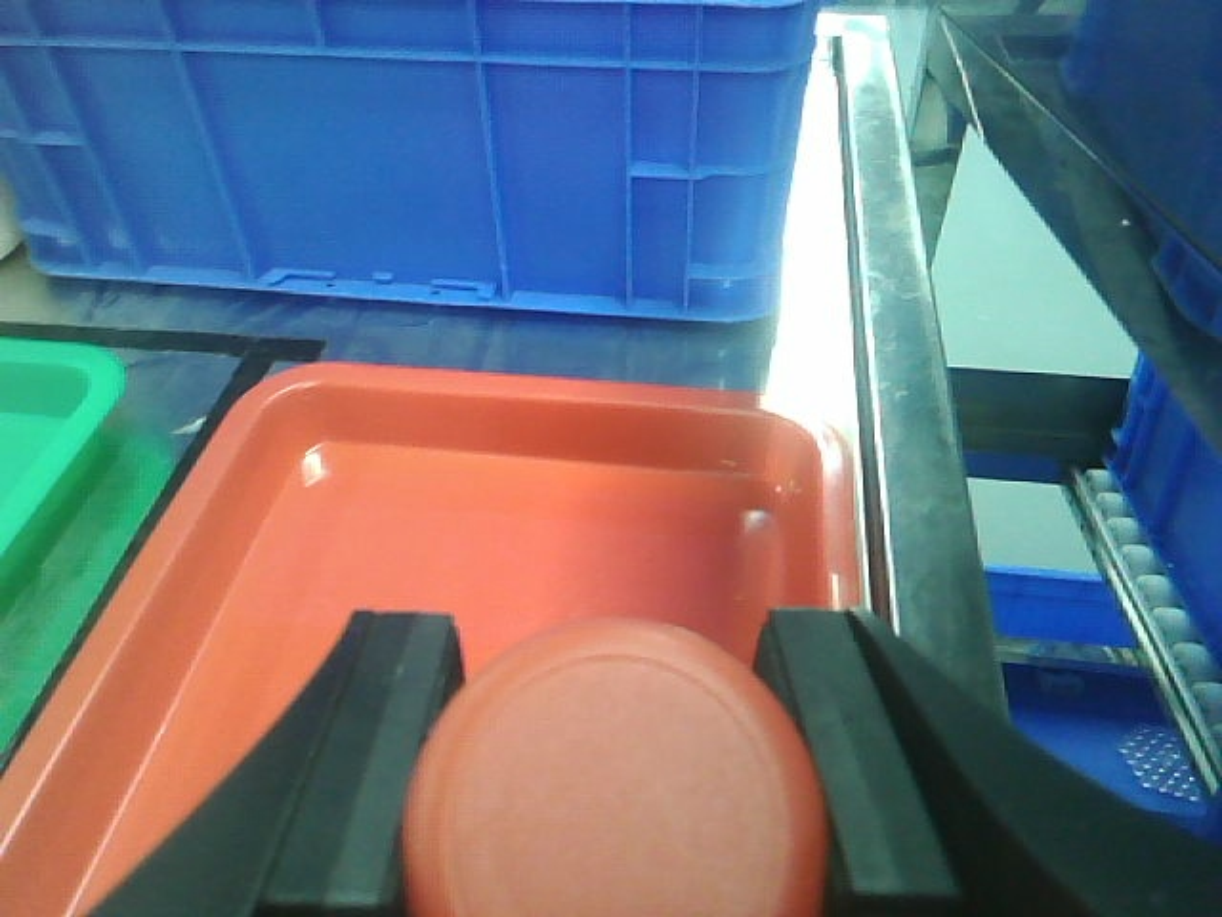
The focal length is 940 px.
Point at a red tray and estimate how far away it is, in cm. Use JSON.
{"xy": [516, 505], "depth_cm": 40.2}
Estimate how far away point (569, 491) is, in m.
0.41
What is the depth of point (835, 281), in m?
0.50
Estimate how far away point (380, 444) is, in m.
0.43
